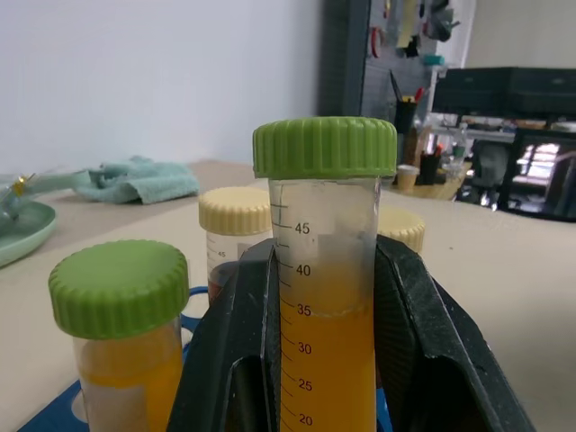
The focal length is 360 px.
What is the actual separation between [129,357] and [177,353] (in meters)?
0.017

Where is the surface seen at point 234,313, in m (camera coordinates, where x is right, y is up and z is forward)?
(-0.010, -0.018, 0.064)

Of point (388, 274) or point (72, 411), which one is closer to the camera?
point (388, 274)

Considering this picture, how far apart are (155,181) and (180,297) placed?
19.69 inches

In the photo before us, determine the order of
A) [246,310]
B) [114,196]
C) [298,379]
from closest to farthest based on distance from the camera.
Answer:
[246,310]
[298,379]
[114,196]

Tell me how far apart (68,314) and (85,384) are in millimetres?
29

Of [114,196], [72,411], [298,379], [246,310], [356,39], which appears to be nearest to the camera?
[246,310]

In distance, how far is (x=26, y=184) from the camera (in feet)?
1.121

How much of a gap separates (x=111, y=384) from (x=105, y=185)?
50.6 centimetres

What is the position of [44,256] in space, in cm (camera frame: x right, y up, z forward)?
(-24.3, -4.0, 34.9)

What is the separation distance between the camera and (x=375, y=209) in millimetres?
83

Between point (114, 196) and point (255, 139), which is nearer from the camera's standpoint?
point (255, 139)

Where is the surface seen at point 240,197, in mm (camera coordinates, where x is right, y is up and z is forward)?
(-23, 9, 170)

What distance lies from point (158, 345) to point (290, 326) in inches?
1.74

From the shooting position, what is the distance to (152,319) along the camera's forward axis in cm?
9.6

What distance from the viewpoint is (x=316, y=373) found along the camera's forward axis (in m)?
0.086

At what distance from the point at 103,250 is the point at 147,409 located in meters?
0.051

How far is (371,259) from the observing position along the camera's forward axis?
0.083 metres

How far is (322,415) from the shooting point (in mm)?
87

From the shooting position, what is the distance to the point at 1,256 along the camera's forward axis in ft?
1.085

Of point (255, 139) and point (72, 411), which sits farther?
point (72, 411)

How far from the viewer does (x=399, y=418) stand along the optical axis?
0.219 feet

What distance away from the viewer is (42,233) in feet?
1.175
